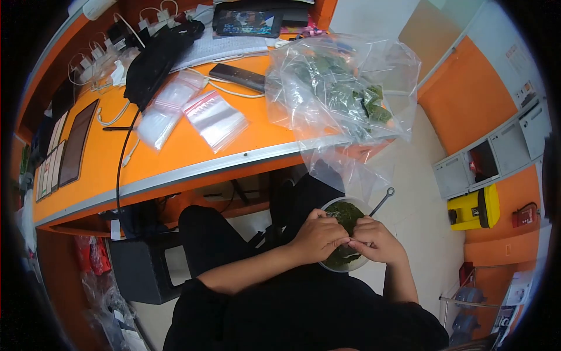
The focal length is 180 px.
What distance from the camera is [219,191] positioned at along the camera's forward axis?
0.73 metres

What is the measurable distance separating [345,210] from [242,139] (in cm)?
30.7

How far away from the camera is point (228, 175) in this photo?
1.006ft

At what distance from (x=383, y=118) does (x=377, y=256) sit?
24.7 cm

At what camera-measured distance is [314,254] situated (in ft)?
0.97

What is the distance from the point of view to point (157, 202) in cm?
83.9

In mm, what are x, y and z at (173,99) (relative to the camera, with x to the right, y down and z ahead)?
(-207, -146, 263)

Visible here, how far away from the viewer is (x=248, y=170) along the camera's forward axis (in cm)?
31.3

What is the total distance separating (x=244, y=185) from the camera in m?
0.74

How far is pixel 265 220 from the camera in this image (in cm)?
122.1

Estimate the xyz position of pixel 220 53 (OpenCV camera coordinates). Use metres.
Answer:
(-0.145, -0.280, 0.317)

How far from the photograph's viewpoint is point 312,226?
1.035ft

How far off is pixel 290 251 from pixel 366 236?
13.9 centimetres

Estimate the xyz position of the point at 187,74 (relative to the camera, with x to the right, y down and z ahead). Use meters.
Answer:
(-0.203, -0.216, 0.290)

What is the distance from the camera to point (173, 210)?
0.86 metres
